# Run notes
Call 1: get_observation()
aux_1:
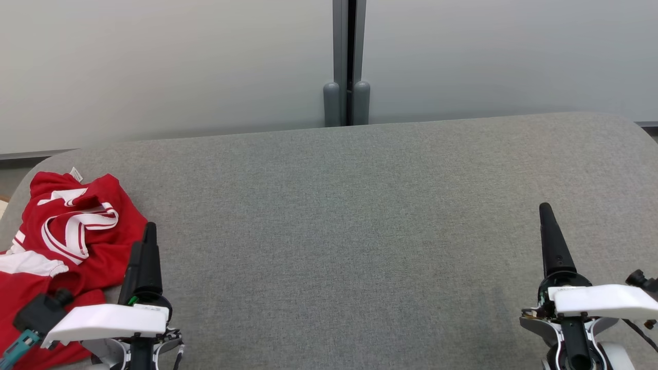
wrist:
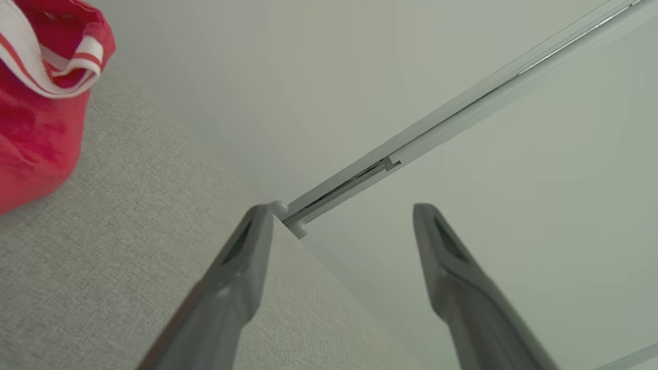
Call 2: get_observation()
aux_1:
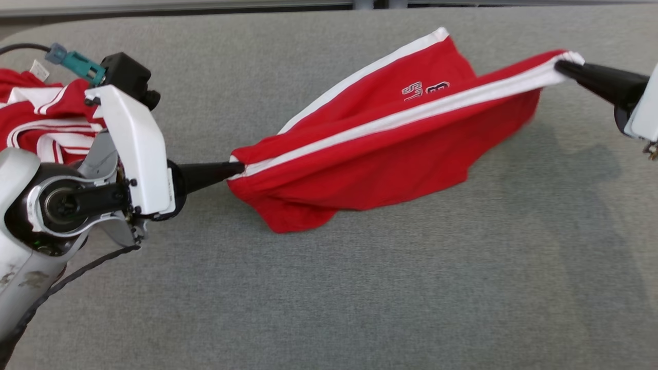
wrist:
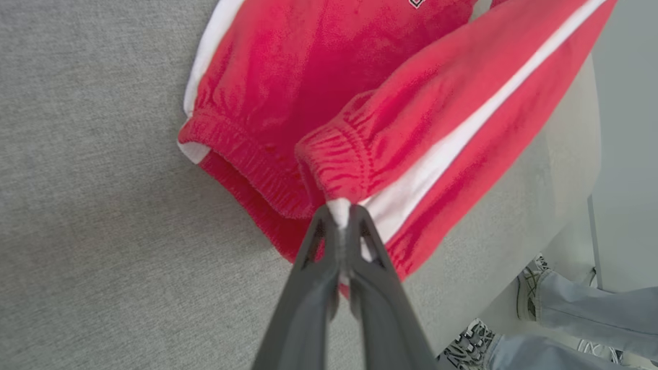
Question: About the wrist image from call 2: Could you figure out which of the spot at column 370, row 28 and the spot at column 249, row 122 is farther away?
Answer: The spot at column 370, row 28

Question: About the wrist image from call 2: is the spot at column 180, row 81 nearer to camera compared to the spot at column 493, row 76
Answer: Nope

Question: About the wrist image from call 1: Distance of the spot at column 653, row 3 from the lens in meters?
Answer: Approximately 0.590 m

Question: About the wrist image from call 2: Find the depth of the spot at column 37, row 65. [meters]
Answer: Approximately 0.163 m

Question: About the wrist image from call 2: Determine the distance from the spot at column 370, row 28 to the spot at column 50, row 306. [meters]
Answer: Approximately 0.242 m

